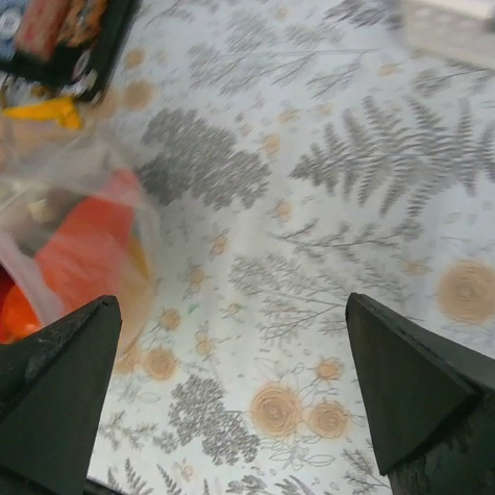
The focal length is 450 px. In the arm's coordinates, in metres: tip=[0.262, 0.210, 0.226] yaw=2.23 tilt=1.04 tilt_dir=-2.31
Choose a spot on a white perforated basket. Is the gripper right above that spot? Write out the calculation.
White perforated basket: pixel (449, 20)
Spot straight below the gripper: (315, 309)
Offset right in the image ≈ 0.103 m
Offset up in the image ≈ 0.191 m
Image right, in the arm's axes = (cos(yaw), sin(yaw)) = (cos(2.23), sin(2.23)) = (-0.612, 0.790)
Image up, in the arm's axes = (-sin(yaw), cos(yaw)) = (-0.790, -0.612)
Move = offset right × image right + offset up × image up = 0.103 × (-0.612, 0.790) + 0.191 × (-0.790, -0.612) = (-0.214, -0.036) m
Target = tip + move = (0.262, 0.210) + (-0.214, -0.036) = (0.048, 0.174) m
Distance to move = √((-0.214)² + (-0.036)²) = 0.217 m
Lined up (within 0.02 m)? 0.217 ≥ 0.02, so no
